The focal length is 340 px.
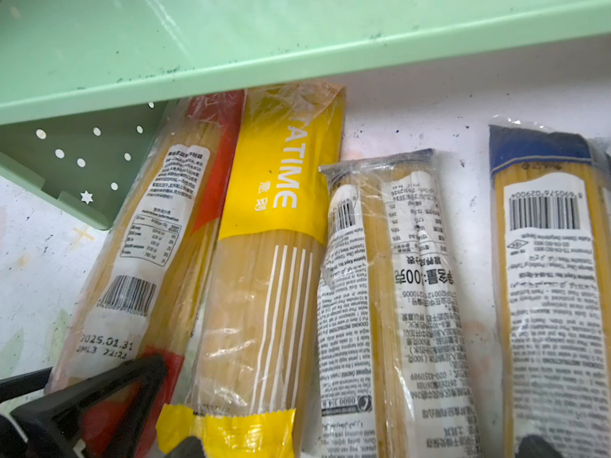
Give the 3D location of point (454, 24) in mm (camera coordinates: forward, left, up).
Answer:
(111, -49, 62)

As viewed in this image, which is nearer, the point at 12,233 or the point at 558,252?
the point at 558,252

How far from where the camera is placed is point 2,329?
328mm

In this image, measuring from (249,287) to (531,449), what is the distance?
16.1 cm

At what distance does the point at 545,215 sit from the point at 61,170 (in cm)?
33.0

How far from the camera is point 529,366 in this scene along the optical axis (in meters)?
0.132

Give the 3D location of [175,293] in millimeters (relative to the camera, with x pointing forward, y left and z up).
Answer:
(248, 85, -42)

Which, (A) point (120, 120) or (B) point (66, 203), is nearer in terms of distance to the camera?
(B) point (66, 203)

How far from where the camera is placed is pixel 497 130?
0.632 feet

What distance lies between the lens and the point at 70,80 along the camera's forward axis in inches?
7.39

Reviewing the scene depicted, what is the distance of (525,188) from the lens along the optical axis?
0.165 meters

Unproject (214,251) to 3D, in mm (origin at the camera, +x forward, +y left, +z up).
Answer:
(268, 65, -17)

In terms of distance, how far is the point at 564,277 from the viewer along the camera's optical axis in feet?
0.455

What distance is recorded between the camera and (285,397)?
0.174m

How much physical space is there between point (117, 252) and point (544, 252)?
0.832 ft

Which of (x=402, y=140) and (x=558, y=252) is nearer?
(x=558, y=252)

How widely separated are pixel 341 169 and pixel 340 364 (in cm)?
11.9

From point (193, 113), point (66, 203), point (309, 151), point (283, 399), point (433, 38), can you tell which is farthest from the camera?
point (193, 113)

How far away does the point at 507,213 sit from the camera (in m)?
0.166

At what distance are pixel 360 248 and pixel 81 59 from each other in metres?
0.162

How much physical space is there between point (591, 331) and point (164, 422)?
8.64 inches

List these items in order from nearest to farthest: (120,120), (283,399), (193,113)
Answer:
(283,399), (193,113), (120,120)

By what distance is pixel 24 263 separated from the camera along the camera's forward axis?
36.0 centimetres
